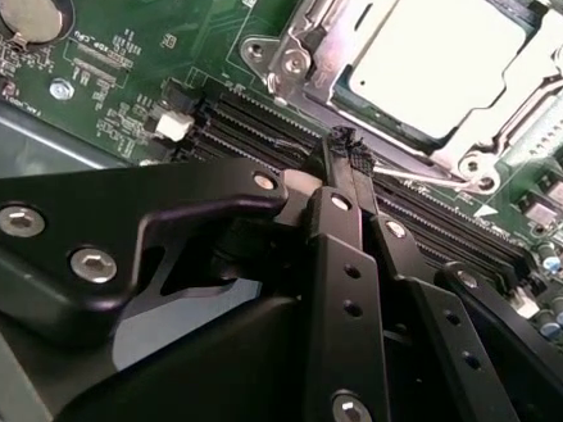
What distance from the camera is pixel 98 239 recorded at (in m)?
0.076

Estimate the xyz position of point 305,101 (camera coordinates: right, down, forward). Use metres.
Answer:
(0.008, -0.036, 0.166)

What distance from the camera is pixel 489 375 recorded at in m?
0.082

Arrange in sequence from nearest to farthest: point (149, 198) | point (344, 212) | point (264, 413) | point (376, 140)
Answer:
1. point (264, 413)
2. point (149, 198)
3. point (344, 212)
4. point (376, 140)

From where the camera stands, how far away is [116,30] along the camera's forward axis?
16.2cm

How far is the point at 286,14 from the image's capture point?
0.505 feet

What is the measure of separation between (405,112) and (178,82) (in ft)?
0.247

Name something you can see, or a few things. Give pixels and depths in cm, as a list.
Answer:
- silver metal cover (559, 69): 15.0 cm
- green board (122, 5): 15.7 cm

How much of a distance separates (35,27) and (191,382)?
13.7cm

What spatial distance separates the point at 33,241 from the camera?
0.071 meters

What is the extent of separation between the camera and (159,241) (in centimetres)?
9.1

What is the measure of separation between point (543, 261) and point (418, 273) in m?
0.106

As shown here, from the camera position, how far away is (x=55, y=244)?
7.2 cm

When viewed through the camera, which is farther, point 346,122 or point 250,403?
point 346,122

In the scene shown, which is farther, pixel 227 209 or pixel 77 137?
pixel 77 137

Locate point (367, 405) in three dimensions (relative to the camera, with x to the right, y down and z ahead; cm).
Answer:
(1.1, 2.5, 6.6)

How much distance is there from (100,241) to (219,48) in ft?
0.339

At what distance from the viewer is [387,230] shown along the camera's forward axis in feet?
0.410
